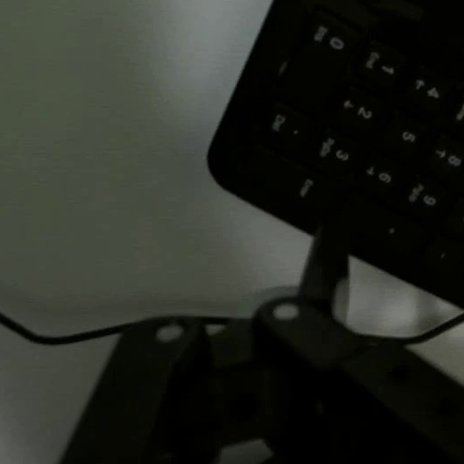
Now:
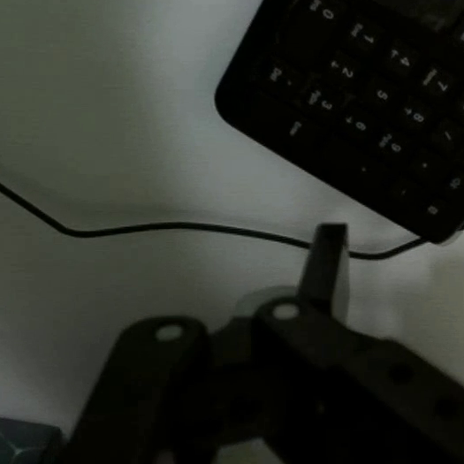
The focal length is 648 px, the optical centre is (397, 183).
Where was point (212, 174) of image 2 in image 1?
[209, 256]
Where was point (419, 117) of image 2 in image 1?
[455, 161]
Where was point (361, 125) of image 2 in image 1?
[385, 176]
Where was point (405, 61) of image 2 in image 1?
[433, 92]
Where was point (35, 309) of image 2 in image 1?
[4, 443]
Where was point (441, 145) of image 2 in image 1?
out of view
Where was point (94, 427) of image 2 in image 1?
on the gripper
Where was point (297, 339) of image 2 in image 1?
on the gripper
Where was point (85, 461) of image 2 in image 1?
on the gripper
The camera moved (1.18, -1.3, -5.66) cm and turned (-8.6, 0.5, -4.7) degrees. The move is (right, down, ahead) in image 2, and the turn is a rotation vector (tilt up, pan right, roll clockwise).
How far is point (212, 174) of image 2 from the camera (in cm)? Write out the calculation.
Same point in image 1: (209, 256)
Lens distortion: small
Without the rotation = (209, 256) rotated by (8.6, -0.5, 4.7) degrees = (202, 143)
Disparity in y = 143 - 174 = -31 px
Pixels from centre = 143 - 183 = -40 px
Depth = (focal length · move down - pixels from centre · move ahead) / disparity = (648 · (-1.3) - (-40) · (-5.66)) / (-31) = (-842.4 - 226.4) / (-31) = -1068.8 / (-31) = 34.5 cm
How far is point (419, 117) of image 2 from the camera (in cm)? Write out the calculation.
Same point in image 1: (455, 161)
Lens distortion: small
Without the rotation = (455, 161) rotated by (8.6, -0.5, 4.7) degrees = (456, 67)
Disparity in y = 67 - 117 = -50 px
Pixels from centre = 67 - 183 = -116 px
Depth = (focal length · move down - pixels from centre · move ahead) / disparity = (648 · (-1.3) - (-116) · (-5.66)) / (-50) = (-842.4 - 656.56) / (-50) = -1498.96 / (-50) = 30.0 cm
